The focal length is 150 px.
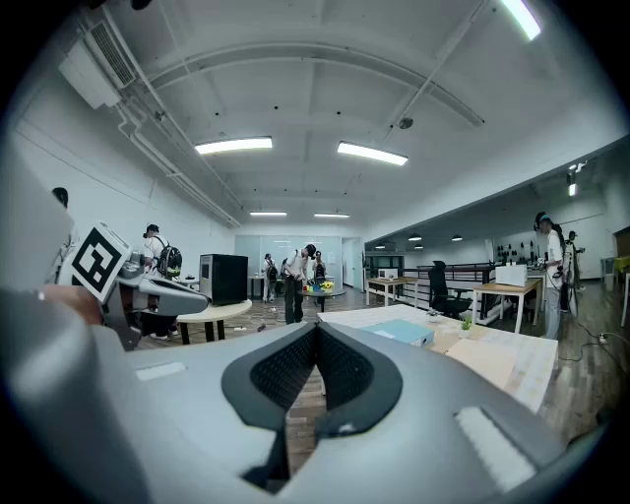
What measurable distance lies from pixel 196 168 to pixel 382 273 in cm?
538.7

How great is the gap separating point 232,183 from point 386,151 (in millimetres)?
4486

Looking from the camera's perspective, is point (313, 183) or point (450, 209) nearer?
point (450, 209)

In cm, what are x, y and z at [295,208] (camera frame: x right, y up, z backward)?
(-90.7, 172.3, -597.1)

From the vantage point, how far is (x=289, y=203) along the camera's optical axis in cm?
576.8

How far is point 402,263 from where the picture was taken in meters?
5.970

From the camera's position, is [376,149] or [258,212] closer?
[376,149]

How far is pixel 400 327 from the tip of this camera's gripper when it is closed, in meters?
0.743

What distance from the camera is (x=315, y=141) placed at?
2730 mm

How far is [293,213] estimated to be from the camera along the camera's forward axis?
5947 millimetres

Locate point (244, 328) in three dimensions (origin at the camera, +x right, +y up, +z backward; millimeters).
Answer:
(-1288, -1382, -2291)

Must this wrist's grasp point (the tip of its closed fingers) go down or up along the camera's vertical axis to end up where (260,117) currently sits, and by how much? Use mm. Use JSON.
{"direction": "up", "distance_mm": 2375}

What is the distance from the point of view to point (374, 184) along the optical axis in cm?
433.5

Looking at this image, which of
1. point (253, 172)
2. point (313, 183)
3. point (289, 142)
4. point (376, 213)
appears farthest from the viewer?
point (376, 213)

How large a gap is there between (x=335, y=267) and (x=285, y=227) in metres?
2.541

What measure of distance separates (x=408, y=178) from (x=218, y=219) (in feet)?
19.685

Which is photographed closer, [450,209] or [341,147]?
[341,147]

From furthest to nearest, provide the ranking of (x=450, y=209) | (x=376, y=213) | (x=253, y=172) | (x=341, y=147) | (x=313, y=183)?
(x=376, y=213)
(x=313, y=183)
(x=253, y=172)
(x=450, y=209)
(x=341, y=147)

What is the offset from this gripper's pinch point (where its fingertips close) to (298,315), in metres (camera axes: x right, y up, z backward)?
(-0.351, -1.183, -2.548)

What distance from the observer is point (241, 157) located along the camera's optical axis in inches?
119.74

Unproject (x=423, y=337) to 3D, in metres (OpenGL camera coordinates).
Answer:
(0.456, -0.376, -0.507)

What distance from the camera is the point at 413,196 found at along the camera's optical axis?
130.36 inches

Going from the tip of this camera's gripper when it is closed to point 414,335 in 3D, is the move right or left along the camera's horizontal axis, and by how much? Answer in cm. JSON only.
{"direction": "right", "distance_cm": 43.0}

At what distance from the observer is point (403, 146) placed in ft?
8.446

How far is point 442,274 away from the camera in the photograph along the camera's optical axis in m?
2.140

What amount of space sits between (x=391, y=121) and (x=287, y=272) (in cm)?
333.2

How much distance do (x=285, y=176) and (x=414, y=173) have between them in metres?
3.521
